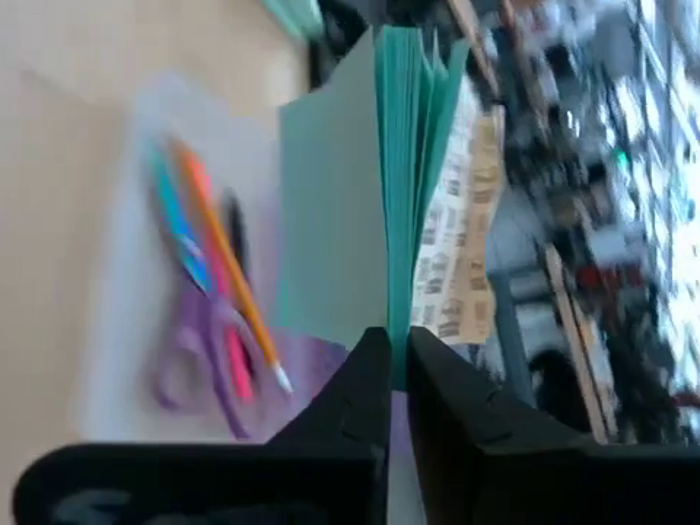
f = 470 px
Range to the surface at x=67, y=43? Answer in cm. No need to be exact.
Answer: That's 26 cm.
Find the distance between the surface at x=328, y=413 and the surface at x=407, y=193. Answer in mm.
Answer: Approximately 58 mm.
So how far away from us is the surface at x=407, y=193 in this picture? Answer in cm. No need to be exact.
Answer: It's 11 cm away.
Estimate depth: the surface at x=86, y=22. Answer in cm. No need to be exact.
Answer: About 27 cm.
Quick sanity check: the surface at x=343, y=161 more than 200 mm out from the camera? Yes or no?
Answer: no
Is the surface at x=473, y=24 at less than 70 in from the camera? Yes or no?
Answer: no
